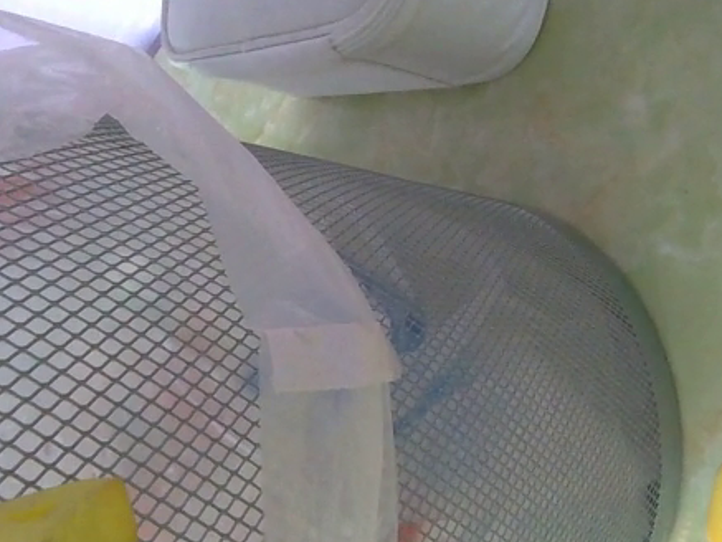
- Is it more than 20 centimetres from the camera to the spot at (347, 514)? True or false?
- False
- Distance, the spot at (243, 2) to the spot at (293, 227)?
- 27.1 centimetres
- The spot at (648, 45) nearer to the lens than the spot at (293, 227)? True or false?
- False
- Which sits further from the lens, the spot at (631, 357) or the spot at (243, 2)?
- The spot at (243, 2)
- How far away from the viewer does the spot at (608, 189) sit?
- 27.2 centimetres
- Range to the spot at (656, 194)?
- 25.4 centimetres
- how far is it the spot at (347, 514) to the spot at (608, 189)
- 20.7 centimetres
